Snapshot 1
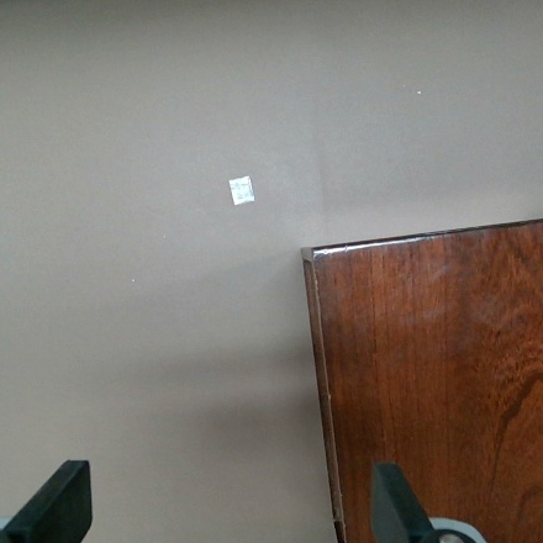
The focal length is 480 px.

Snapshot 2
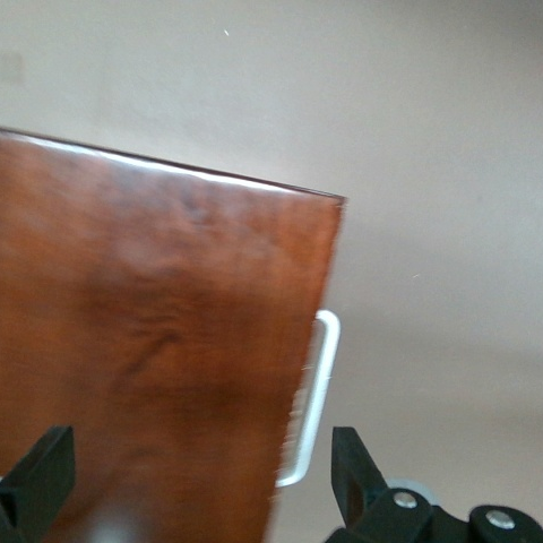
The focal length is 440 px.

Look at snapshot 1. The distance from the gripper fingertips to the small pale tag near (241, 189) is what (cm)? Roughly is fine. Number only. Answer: 43
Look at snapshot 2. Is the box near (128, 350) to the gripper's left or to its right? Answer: left
